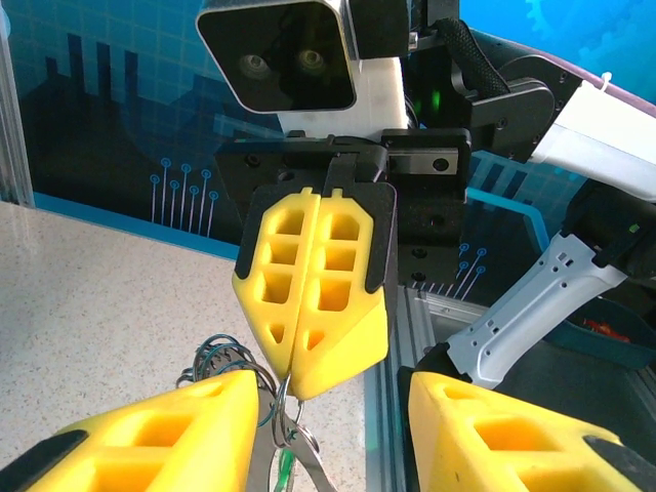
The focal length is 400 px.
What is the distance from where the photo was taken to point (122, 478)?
60 mm

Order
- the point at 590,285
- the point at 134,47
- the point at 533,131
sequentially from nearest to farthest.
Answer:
the point at 533,131 < the point at 590,285 < the point at 134,47

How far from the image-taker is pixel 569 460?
0.188 ft

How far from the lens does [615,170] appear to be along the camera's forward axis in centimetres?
29.9

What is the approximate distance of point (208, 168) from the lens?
2.328 ft

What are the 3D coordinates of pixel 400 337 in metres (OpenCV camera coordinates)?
(0.127, 0.162, 0.698)

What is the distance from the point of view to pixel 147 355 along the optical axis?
0.540m

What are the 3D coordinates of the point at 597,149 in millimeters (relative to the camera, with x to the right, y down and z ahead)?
(190, -68, 279)

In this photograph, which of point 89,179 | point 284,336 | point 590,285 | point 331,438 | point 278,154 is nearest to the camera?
point 284,336

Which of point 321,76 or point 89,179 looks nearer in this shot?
point 321,76

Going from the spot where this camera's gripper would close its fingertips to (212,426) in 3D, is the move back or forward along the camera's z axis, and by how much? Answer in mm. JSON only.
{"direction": "back", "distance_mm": 27}

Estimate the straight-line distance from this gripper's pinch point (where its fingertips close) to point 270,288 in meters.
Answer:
0.048

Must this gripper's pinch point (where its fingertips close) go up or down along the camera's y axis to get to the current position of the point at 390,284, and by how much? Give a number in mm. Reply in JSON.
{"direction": "up", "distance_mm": 22}

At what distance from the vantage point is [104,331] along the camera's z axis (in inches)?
21.67

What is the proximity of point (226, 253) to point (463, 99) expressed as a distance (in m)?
0.626

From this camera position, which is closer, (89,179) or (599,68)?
(599,68)

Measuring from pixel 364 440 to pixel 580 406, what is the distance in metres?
0.424

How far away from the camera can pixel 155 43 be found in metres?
0.597

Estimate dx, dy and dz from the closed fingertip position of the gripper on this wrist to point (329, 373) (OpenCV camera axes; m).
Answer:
(-0.001, 0.004, 0.027)

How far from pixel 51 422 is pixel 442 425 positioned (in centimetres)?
52.4

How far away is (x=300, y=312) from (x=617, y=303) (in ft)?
3.228

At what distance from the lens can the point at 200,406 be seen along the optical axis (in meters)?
0.073

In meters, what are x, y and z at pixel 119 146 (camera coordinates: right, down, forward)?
(-0.367, -0.175, 0.698)

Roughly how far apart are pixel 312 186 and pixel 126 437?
0.329 ft

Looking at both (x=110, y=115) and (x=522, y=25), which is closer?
(x=522, y=25)

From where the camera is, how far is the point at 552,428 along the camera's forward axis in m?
0.065

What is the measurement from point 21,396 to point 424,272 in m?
0.508
